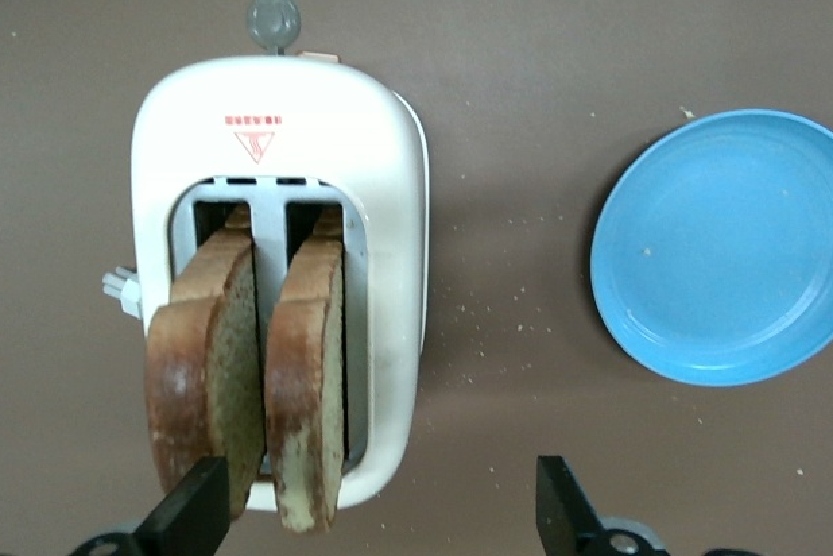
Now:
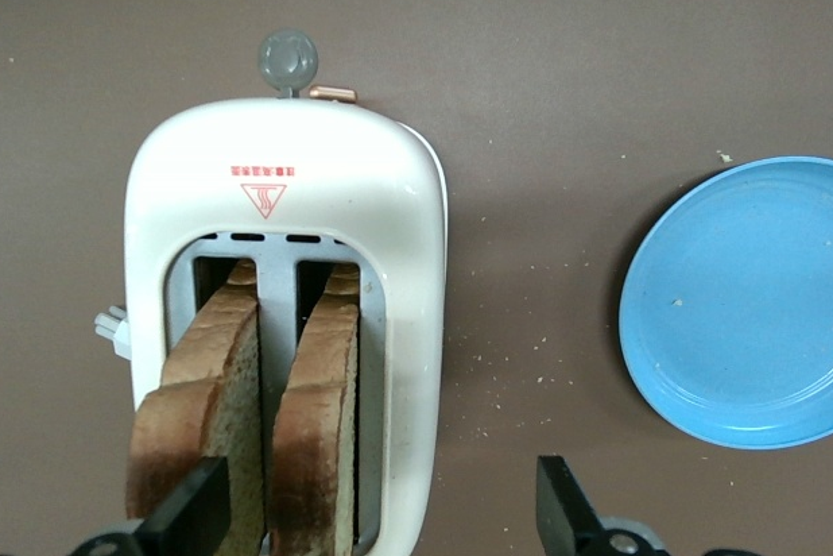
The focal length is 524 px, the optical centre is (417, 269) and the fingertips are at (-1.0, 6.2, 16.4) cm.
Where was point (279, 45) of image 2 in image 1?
[265, 7]
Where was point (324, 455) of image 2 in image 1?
[310, 350]
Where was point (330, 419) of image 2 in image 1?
[316, 322]
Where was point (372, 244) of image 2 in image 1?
[353, 185]
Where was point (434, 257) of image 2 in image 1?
[412, 197]
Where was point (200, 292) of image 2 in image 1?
[200, 235]
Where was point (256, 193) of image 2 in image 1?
[248, 140]
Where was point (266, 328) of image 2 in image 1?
[260, 264]
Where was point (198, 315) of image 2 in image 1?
[200, 250]
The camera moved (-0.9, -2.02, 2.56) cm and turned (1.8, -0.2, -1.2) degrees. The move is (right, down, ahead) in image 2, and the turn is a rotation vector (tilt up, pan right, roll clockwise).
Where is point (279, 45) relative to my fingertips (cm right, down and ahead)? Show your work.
Match in image 1: (265, 7)
Lens distortion: small
Corrected for the turn = (265, 7) rotated by (-1.8, 0.2, 1.2) degrees = (275, 24)
Shift in y = 24 - 45 = -21 px
Pixels from centre = 24 - 269 = -245 px
Depth = (focal length · move down - pixels from centre · move ahead) / shift = (524 · (-2.02) - (-245) · 2.56) / (-21) = (-1058.48 - (-627.2)) / (-21) = -431.28 / (-21) = 20.5 cm
Right of the camera = (x - centre x) · depth / focal length = (279 - 417) · 20.5 / 524 = -5.4 cm
Down from the camera = (y - centre y) · depth / focal length = (45 - 269) · 20.5 / 524 = -8.8 cm
From the fingertips = (right, down, depth) - fingertips = (-5.4, -8.8, 20.5) - (-1.0, 6.2, 16.4) = (-4.4, -15.0, 4.1) cm
Would closing now pinch that exact spot? no
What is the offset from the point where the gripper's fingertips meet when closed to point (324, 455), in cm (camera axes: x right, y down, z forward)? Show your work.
Match in image 1: (310, 350)
Lens distortion: small
Corrected for the turn = (310, 350) rotated by (-1.8, 0.2, 1.2) degrees = (309, 365)
Shift in y = 365 - 455 = -90 px
Pixels from centre = 365 - 269 = 96 px
Depth = (focal length · move down - pixels from centre · move ahead) / shift = (524 · (-2.02) - 96 · 2.56) / (-90) = (-1058.48 - 245.76) / (-90) = -1304.24 / (-90) = 14.5 cm
Right of the camera = (x - centre x) · depth / focal length = (324 - 417) · 14.5 / 524 = -2.6 cm
Down from the camera = (y - centre y) · depth / focal length = (455 - 269) · 14.5 / 524 = 5.1 cm
From the fingertips = (right, down, depth) - fingertips = (-2.6, 5.1, 14.5) - (-1.0, 6.2, 16.4) = (-1.6, -1.1, -1.9) cm
Would closing now pinch that exact spot? maybe
